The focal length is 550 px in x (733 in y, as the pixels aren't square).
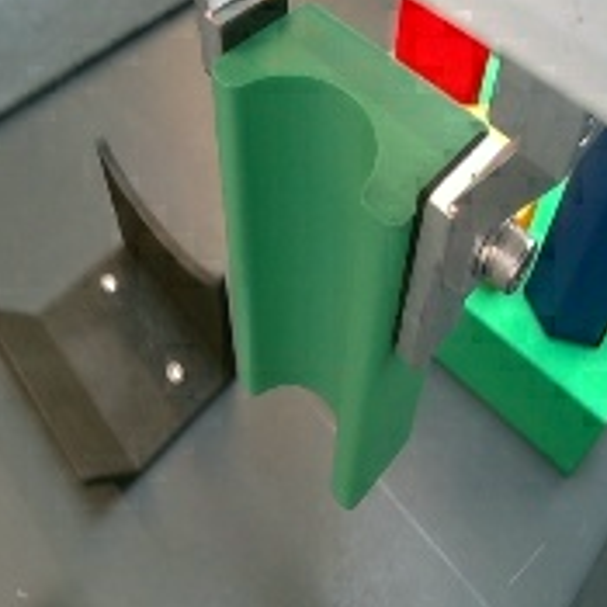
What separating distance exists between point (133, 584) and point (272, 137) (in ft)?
0.728

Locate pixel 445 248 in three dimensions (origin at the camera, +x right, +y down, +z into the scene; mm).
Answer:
(28, -8, 109)

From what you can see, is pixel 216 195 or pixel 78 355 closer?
pixel 78 355

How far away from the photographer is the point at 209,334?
335 millimetres

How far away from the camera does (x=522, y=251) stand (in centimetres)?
10.6

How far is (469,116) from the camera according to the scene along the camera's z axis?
0.415ft

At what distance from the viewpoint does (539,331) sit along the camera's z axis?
31.0cm

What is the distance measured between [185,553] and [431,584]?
5.38 inches

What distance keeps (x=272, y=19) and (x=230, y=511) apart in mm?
220

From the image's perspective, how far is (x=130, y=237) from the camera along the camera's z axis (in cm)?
37.5

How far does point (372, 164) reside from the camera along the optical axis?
13.0cm

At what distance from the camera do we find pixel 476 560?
297 mm

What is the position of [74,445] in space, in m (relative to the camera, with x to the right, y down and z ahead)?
(-0.125, 0.058, 0.291)

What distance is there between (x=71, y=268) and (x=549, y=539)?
0.343 metres

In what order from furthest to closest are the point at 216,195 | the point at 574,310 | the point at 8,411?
the point at 216,195, the point at 8,411, the point at 574,310

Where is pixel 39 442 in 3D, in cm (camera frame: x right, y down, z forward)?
(-16.2, 6.4, 32.7)

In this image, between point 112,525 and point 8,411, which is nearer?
point 112,525

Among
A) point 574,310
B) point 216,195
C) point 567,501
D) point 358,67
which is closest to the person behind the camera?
point 358,67

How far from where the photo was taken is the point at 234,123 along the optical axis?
0.141 meters

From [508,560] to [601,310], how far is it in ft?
0.374

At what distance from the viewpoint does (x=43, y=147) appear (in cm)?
45.3

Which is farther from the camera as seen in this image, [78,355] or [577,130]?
[78,355]

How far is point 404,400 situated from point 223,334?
0.566ft
